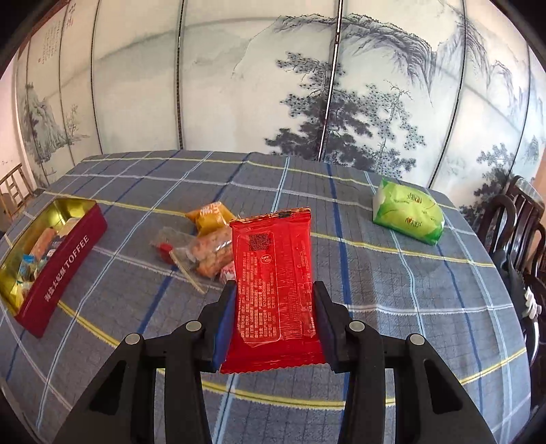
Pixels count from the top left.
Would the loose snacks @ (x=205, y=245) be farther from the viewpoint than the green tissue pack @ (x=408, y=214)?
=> no
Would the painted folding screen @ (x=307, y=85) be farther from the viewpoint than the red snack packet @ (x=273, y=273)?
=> yes
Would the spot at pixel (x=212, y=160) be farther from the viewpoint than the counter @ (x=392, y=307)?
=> yes
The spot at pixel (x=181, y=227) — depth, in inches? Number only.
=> 11.6
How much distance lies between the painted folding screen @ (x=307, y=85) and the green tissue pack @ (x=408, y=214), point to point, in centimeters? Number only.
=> 46.8
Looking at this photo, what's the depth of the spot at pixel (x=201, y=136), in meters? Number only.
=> 0.656
